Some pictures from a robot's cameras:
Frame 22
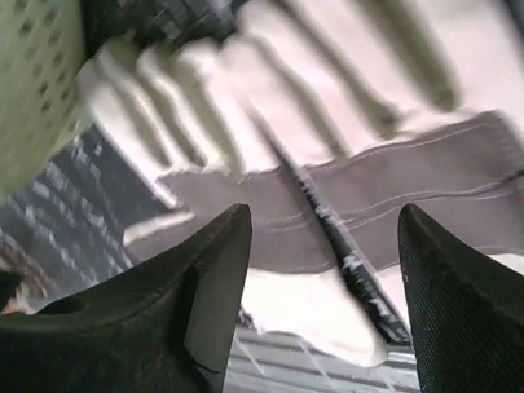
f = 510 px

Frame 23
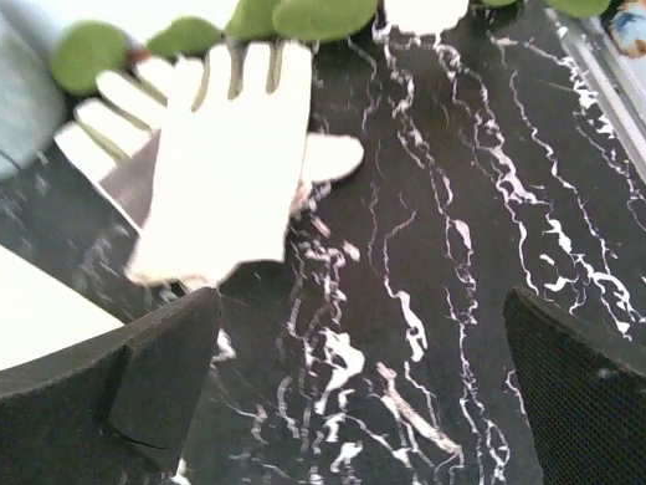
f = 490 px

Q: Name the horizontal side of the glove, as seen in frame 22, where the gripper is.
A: Left.
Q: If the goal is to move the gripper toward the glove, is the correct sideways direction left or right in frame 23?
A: Left.
